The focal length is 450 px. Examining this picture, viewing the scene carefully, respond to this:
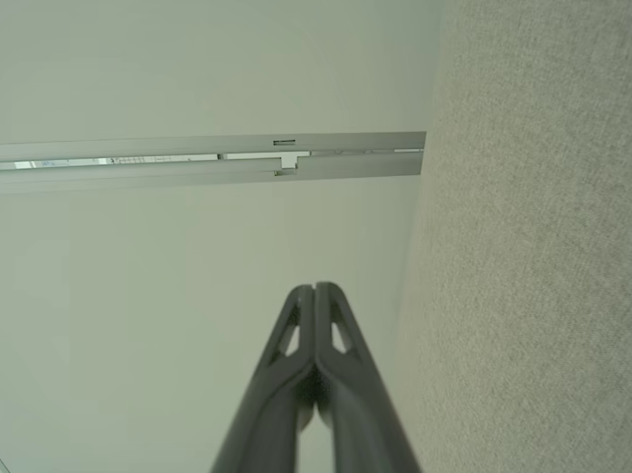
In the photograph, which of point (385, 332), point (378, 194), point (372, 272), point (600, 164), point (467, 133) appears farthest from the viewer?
point (385, 332)

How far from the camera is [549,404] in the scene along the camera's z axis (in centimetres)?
20.8

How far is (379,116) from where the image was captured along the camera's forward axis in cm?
73.1

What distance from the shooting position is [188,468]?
1.101 metres

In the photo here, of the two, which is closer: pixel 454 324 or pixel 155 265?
pixel 454 324

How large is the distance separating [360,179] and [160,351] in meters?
0.536

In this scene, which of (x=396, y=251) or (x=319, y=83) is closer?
(x=319, y=83)

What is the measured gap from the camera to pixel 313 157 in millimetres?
745

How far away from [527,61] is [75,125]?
0.654 metres

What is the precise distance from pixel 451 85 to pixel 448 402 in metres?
0.233

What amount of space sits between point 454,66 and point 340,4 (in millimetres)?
379

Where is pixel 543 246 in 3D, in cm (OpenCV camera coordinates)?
(10.7, 0.5, 21.3)

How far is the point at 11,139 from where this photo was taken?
666mm

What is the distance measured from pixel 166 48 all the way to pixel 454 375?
0.581 m

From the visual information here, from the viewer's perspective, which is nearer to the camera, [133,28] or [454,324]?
[454,324]

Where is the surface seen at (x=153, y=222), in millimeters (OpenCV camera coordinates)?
(-279, -24, 759)

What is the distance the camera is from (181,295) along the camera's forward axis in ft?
2.755

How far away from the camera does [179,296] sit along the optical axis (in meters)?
0.839

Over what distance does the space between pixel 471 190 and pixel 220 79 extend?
0.495 meters

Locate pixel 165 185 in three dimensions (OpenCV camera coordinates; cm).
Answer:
(-24.7, -8.4, 73.0)

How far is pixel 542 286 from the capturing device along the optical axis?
214 mm

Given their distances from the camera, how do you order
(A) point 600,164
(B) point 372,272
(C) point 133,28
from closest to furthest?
(A) point 600,164
(C) point 133,28
(B) point 372,272

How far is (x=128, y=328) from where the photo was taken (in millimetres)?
861
